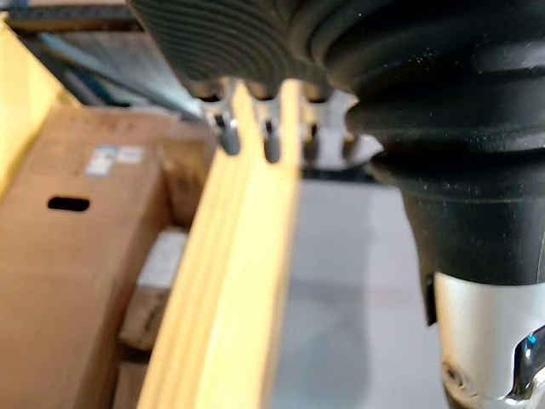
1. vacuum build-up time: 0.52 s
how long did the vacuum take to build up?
0.52 s
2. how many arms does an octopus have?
eight
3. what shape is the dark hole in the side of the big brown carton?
a rounded slot, like an oval
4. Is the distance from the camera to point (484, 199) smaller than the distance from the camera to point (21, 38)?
yes
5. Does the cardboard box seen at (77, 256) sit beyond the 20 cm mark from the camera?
yes
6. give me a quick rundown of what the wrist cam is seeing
A black ribbed gripper part with several metallic fittings fills the top and right, with a silver section at lower right. Behind it a yellow beam runs up the middle, with brown cardboard boxes on the left and a flat grey surface on the right. The background is fairly blurry.
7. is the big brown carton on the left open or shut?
looks shut
